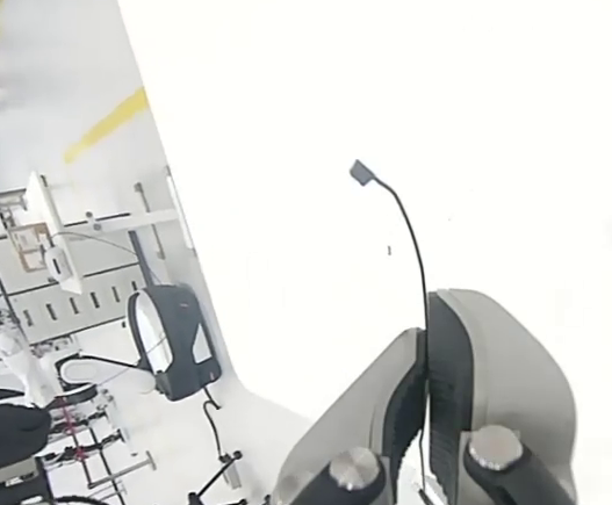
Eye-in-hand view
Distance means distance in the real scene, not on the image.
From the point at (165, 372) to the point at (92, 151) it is 1769 mm.
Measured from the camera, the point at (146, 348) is 3318 mm away.
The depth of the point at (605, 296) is 243 mm.
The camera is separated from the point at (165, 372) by 3176 mm.
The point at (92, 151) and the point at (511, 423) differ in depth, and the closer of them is the point at (511, 423).
